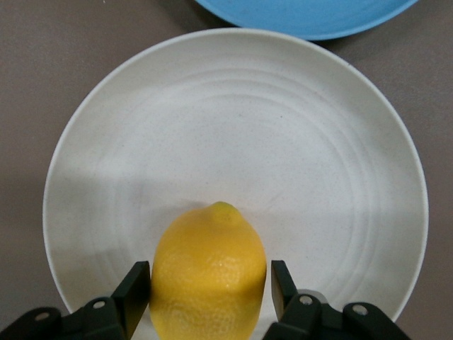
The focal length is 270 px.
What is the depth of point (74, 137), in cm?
14.8
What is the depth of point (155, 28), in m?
0.173
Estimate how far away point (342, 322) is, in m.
0.103
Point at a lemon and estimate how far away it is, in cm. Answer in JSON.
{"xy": [208, 276], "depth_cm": 12.1}
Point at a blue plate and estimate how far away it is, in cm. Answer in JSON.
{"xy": [306, 19], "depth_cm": 16.3}
